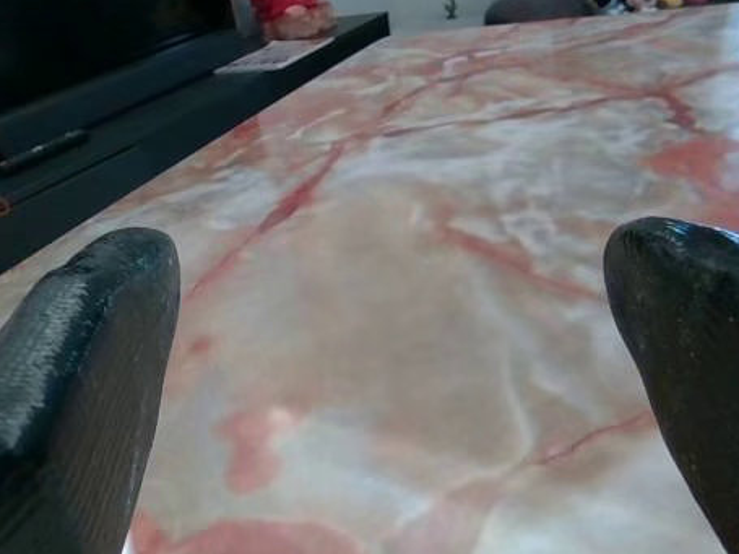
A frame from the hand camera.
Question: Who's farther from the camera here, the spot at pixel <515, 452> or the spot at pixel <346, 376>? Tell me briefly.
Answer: The spot at pixel <346, 376>, I'd say.

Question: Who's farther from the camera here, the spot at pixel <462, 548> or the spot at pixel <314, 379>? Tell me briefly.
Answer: The spot at pixel <314, 379>, I'd say.

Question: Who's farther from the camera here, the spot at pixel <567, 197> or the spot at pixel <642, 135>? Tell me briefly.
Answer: The spot at pixel <642, 135>, I'd say.

